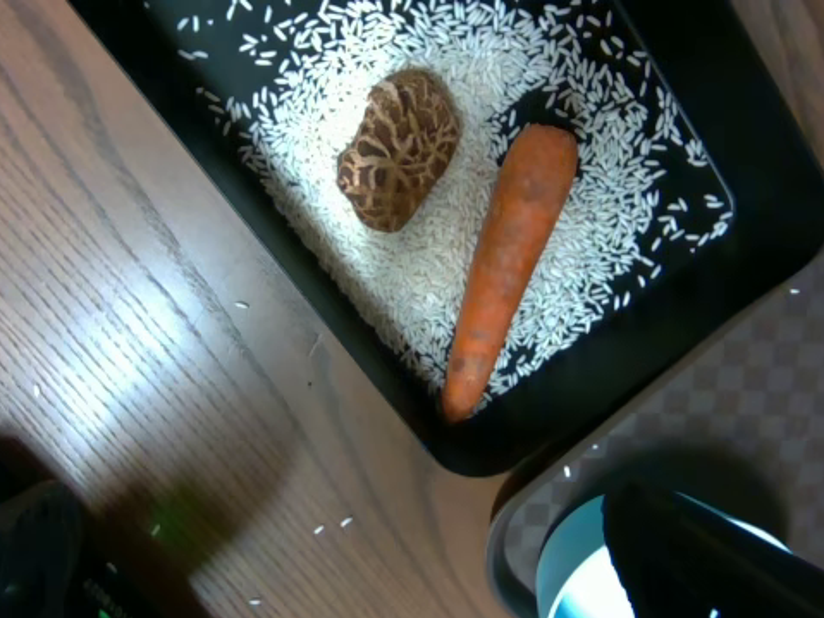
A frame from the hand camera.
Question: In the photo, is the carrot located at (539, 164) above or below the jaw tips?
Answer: Above

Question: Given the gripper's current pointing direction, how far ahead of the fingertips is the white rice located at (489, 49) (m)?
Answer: 0.191

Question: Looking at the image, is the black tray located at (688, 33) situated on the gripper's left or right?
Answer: right

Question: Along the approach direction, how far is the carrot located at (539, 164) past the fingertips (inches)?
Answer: 6.0

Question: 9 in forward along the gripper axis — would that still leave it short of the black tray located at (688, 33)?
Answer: No

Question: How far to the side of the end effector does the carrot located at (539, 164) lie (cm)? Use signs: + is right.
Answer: +7.8

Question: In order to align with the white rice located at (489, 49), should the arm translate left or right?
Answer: right

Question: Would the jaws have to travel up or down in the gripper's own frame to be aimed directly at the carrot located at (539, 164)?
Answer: up

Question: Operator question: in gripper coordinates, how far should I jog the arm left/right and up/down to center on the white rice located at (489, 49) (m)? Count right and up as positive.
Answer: [+0.062, +0.068]

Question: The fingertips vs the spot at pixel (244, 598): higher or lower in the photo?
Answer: Higher

